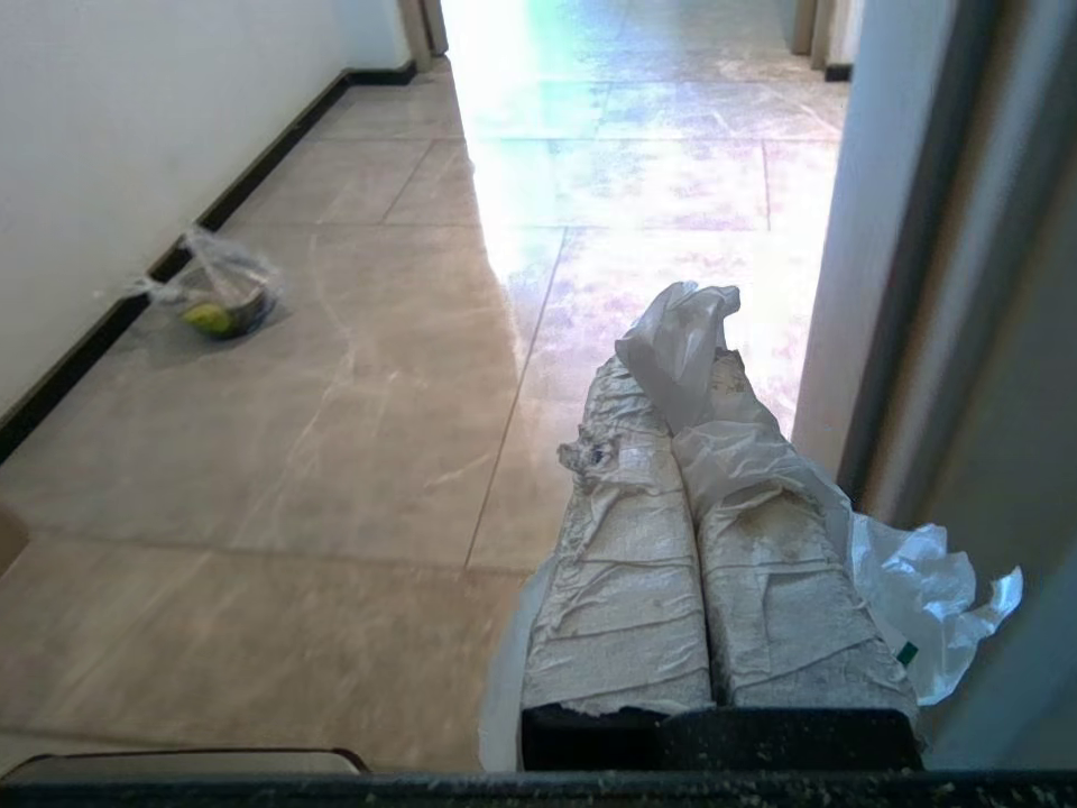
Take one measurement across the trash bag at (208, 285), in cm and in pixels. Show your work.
Physical span ≈ 17.4 cm
Opposite edges: (188, 322), (233, 241)
Apparent span = sqrt((233 - 188)^2 + (322 - 241)^2) = 93 px
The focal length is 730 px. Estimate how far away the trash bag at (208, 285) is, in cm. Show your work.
Depth = focal length * physical span / apparent span = 730 * 17.4 / 93 = 136.6 cm
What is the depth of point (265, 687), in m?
0.855
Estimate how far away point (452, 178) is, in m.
1.738
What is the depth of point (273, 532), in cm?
101.6
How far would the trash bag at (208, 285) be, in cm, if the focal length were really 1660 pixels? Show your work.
Depth = focal length * physical span / apparent span = 1660 * 17.4 / 93 = 310.6 cm
